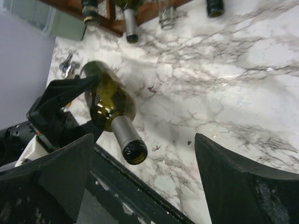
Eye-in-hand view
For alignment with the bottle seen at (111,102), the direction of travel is left.
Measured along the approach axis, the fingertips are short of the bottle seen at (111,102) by 0.10 m.
